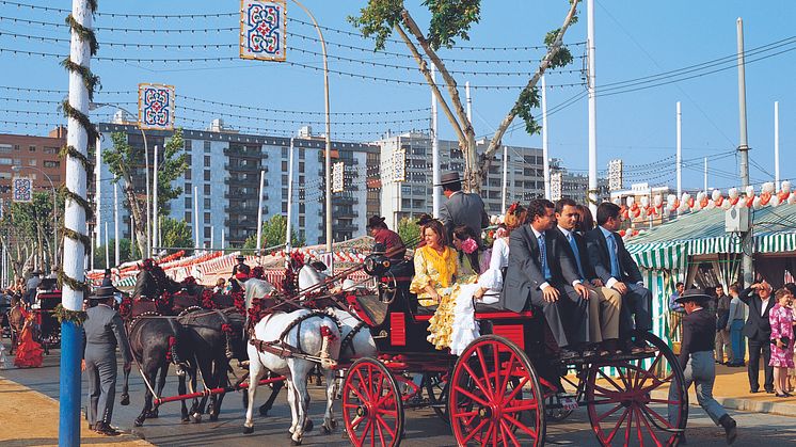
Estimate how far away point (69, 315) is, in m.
9.500
